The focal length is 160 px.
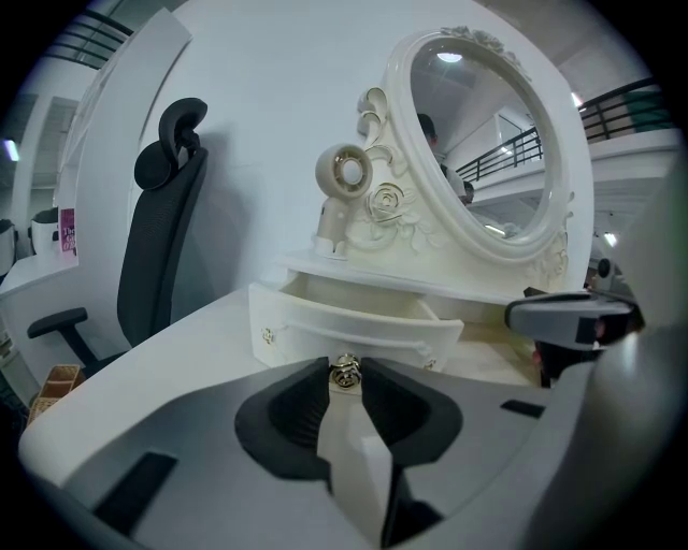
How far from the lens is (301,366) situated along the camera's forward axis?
0.284 ft

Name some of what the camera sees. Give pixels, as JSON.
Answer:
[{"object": "small brass knob", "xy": [345, 372]}]

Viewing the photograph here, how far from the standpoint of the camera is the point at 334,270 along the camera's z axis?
0.17m

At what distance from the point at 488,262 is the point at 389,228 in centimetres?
22.4

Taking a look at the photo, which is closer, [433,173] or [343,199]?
[343,199]

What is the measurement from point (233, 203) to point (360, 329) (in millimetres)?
395

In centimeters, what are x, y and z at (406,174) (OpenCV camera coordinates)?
(11.0, -17.8, 24.5)

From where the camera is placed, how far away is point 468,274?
282mm

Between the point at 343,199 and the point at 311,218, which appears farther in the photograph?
the point at 311,218

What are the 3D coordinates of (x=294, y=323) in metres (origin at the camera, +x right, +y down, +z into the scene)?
(-0.036, 0.034, 0.112)

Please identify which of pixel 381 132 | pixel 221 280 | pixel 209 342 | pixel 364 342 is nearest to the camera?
pixel 364 342

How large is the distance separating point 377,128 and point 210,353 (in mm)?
422

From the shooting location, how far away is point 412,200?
0.26 m

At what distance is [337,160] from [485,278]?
0.36 metres

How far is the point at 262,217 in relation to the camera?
0.32 meters

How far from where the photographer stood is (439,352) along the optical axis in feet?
0.39

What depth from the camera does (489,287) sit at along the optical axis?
0.28m

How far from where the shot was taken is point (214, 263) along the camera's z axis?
14.10 inches
